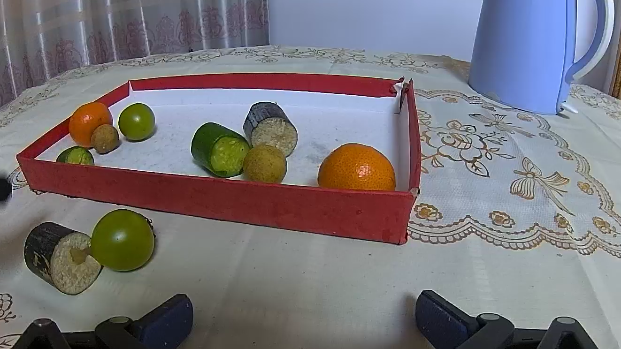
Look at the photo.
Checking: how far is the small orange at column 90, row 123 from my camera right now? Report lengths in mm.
about 275 mm
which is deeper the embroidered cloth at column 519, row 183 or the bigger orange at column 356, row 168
the embroidered cloth
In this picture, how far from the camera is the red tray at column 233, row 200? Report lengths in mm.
about 192 mm
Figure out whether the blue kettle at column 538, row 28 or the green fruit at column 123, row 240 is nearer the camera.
the green fruit
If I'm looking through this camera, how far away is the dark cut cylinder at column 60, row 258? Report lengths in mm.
about 146 mm
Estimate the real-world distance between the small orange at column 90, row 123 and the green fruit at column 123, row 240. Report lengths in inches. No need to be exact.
about 7 in
